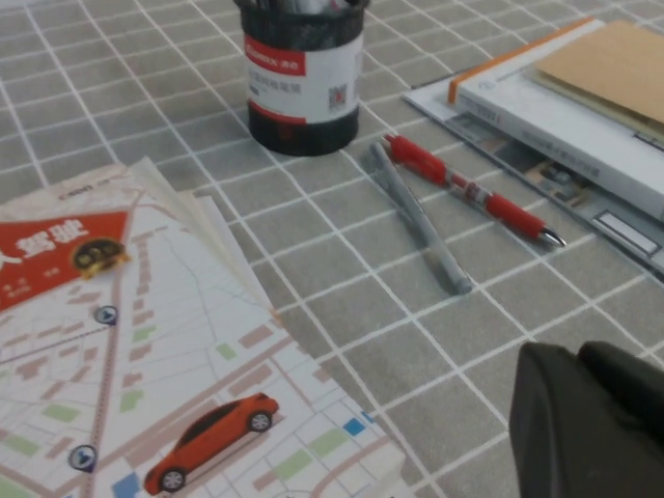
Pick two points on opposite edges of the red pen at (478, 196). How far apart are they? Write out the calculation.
Real size ~ 14.0 cm
Edges: (389, 143), (563, 246)
Apparent size = sqrt((563 - 389)**2 + (246 - 143)**2) = 202 px
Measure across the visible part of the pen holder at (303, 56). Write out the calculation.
Real size ~ 7.4 cm
Edges: (248, 78), (358, 78)
Apparent size = 358 - 248 = 110 px
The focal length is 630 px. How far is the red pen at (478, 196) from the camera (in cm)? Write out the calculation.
Distance = focal length * real size / apparent size = 630 * 14.0 / 202 = 43.7 cm
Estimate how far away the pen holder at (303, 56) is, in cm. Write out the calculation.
Distance = focal length * real size / apparent size = 630 * 7.4 / 110 = 42.4 cm
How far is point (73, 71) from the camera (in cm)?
51.7
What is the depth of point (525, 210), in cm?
41.2
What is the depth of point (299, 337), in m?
0.332
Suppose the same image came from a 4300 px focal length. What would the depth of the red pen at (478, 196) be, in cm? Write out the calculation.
Distance = focal length * real size / apparent size = 4300 * 14.0 / 202 = 298.0 cm
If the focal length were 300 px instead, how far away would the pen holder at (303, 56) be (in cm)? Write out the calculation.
Distance = focal length * real size / apparent size = 300 * 7.4 / 110 = 20.2 cm
